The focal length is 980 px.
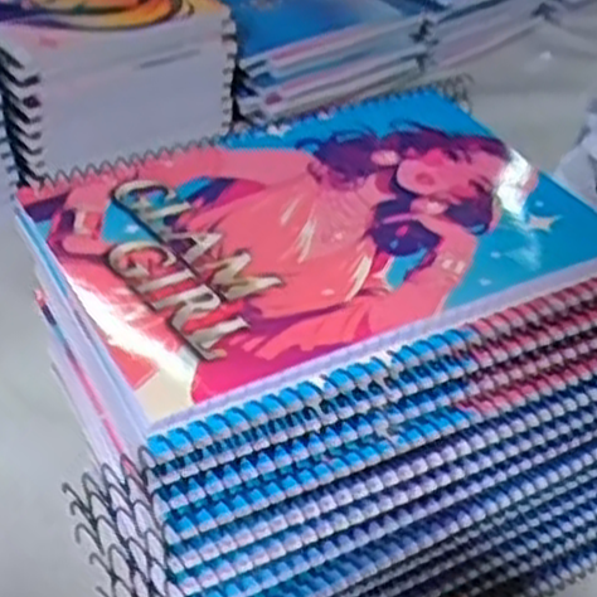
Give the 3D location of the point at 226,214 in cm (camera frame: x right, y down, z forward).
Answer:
(-2.8, -3.2, 37.9)

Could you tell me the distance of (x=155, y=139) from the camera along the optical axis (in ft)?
2.249

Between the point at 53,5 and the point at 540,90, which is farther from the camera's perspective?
the point at 540,90

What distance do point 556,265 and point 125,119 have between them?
0.388 m

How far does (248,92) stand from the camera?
0.730 metres

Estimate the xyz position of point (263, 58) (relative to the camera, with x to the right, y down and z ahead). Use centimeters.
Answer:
(-2.5, -17.4, 72.4)

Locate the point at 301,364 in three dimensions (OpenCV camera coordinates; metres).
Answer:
(0.001, 0.021, 0.314)

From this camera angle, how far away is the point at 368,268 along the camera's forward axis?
34.9 centimetres

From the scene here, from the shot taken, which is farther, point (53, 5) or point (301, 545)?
point (53, 5)

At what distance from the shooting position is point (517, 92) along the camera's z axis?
0.852m

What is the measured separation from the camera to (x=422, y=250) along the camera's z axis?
36.0 centimetres

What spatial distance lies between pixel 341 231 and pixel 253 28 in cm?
38.9

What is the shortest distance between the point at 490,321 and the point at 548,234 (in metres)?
0.052

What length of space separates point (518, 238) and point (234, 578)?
0.530 ft

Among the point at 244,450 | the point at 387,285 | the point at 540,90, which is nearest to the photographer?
the point at 244,450

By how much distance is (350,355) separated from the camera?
12.62 inches

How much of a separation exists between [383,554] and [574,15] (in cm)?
72.2

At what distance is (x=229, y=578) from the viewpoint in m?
0.330

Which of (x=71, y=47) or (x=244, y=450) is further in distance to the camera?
(x=71, y=47)

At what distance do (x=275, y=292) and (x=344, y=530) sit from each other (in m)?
0.090

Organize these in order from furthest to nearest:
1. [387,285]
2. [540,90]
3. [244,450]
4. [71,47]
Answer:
[540,90] → [71,47] → [387,285] → [244,450]

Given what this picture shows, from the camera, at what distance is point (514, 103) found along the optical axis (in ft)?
2.758

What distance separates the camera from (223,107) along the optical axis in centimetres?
71.2
